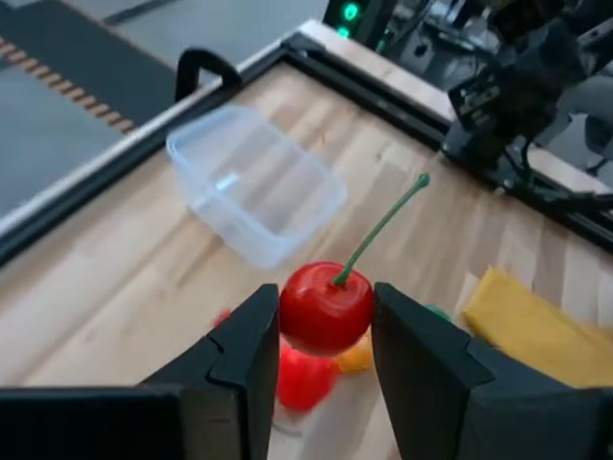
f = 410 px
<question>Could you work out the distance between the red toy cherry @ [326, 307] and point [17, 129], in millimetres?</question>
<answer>Straight line: 1852 mm.</answer>
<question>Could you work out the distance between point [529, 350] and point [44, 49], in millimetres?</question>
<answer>Straight line: 2207 mm.</answer>
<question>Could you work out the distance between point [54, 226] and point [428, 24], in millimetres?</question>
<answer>Straight line: 2698 mm.</answer>
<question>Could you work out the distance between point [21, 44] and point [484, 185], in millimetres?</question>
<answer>Straight line: 2085 mm.</answer>
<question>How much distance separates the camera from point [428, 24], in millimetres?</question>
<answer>That's 2571 mm.</answer>
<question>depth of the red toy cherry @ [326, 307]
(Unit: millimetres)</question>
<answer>About 97 mm from the camera.</answer>
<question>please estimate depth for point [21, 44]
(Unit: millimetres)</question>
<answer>I'd say 1809 mm.</answer>
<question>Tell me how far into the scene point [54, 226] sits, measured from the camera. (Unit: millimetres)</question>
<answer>Point [54, 226] sits about 407 mm away.</answer>
